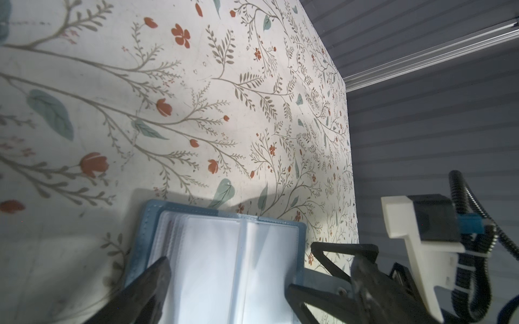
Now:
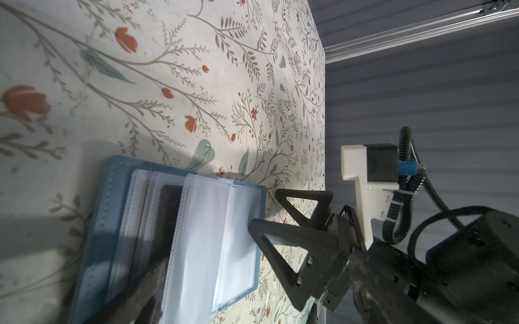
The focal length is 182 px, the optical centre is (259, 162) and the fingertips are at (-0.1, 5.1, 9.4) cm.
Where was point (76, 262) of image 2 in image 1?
[116, 291]
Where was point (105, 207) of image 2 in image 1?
[140, 243]
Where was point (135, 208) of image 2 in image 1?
[160, 245]
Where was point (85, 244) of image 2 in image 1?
[123, 275]
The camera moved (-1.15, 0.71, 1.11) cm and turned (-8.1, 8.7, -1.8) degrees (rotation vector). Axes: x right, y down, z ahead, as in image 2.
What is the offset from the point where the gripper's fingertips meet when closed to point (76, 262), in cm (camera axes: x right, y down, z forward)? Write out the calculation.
In image 1: (116, 291)
Lens distortion: small
Without the rotation = (116, 291) rotated by (8.1, -8.7, 1.8) degrees = (77, 265)
Parallax in y = 265 - 262 = 3 px, too small to triangulate
Depth by eye ≈ 8.3 cm
Right of the camera ≈ -8.3 cm
Down from the camera ≈ 4.2 cm
From the fingertips = (right, down, depth) - fingertips = (-8.3, 4.2, 8.3) - (-0.1, 5.1, 9.4) = (-8.2, -0.9, -1.1) cm
Is that point where the fingertips would close? no
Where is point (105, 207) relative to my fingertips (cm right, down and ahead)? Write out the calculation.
In image 1: (140, 243)
Lens distortion: small, but non-square pixels can throw off triangulation
Depth by eye ≈ 8.7 cm
Right of the camera ≈ -7.4 cm
Down from the camera ≈ 2.0 cm
From the fingertips = (right, down, depth) - fingertips = (-7.4, 2.0, 8.7) - (-0.1, 5.1, 9.4) = (-7.3, -3.1, -0.7) cm
Is that point where the fingertips would close? no
